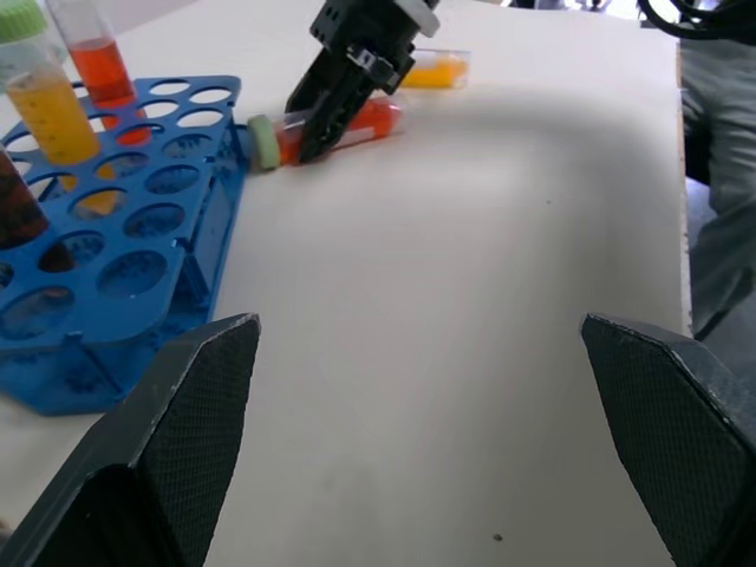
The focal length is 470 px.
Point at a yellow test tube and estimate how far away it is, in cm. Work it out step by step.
Pixel: (436, 73)
Endpoints: (434, 88), (435, 49)
Size in the image = √((435 - 434)² + (88 - 49)²) = 39 px
Real size ≈ 3.3 cm
Distance = focal length · real size / size in the image = 470 · 3.3 / 39 = 39.8 cm
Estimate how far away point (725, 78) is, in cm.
87.5
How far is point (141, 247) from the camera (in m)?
0.204
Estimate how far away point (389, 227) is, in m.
0.277
